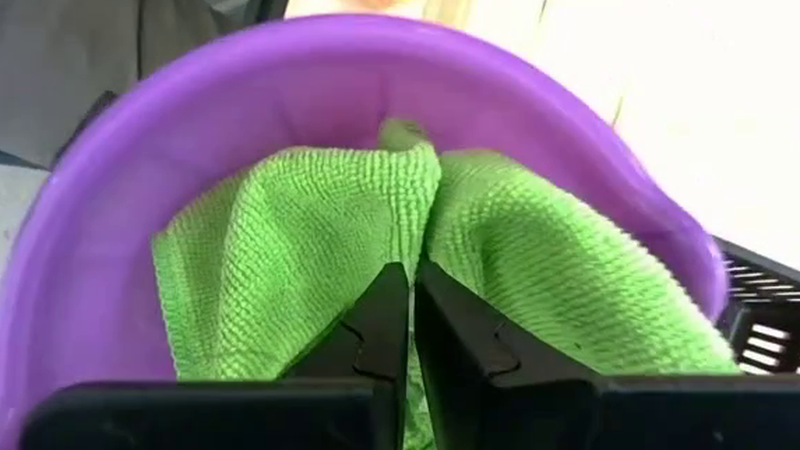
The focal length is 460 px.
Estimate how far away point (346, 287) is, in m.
0.121
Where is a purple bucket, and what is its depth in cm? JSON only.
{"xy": [298, 83], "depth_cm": 11.7}
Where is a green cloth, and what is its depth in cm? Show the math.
Position in the image: (272, 250)
Edges: (154, 252), (638, 245)
Apparent size = sqrt((638 - 154)^2 + (252 - 245)^2) = 484 px
Physical size ≈ 12.4 cm
Distance = focal length * physical size / apparent size = 460 * 12.4 / 484 = 11.8 cm
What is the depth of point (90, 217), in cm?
11.4
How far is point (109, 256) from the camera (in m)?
0.125
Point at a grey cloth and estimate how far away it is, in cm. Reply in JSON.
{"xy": [52, 31], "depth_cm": 42.6}
